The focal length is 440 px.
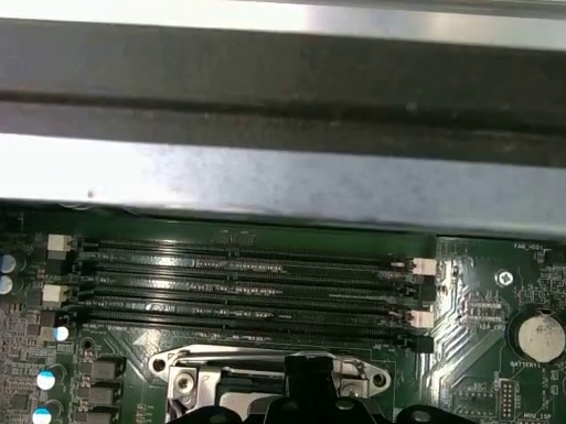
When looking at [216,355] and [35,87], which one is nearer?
[35,87]

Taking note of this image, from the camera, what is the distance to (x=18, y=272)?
18.9 cm

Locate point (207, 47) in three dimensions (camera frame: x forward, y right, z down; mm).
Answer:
(44, -8, -17)

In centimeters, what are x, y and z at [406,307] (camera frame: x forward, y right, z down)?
(18.3, 5.2, 4.0)

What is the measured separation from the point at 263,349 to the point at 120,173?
0.510 ft

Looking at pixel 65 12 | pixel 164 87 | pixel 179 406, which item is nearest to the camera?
pixel 164 87

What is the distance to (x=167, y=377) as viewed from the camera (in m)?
0.186

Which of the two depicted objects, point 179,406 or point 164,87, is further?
point 179,406

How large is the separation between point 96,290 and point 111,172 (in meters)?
0.160

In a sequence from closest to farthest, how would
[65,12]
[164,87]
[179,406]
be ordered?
[164,87]
[179,406]
[65,12]

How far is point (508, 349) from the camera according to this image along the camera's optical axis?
18.8cm

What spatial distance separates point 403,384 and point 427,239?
0.063 m

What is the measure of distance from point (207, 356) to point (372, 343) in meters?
0.070

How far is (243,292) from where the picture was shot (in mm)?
188

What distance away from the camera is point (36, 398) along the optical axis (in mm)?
185

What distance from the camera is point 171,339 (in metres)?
0.187

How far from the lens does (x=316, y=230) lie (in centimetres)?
19.0

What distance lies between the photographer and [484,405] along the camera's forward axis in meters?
0.186

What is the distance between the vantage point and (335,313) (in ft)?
0.615

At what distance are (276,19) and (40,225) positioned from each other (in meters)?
0.155

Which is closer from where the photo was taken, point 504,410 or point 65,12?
point 504,410

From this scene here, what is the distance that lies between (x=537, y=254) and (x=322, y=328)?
0.100 meters

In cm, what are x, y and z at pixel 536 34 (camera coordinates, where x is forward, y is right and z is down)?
(22.9, 13.4, -9.4)
